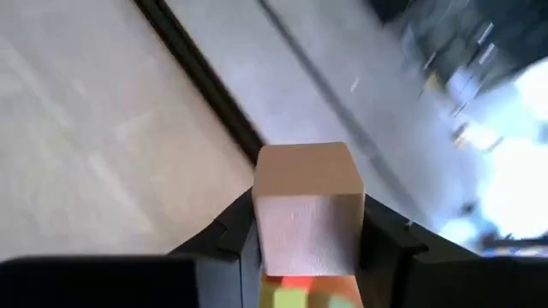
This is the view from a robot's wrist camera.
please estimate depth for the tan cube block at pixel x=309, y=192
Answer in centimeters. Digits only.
7.7
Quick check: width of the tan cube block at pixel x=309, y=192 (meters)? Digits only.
0.030
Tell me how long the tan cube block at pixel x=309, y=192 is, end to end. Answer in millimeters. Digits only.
43
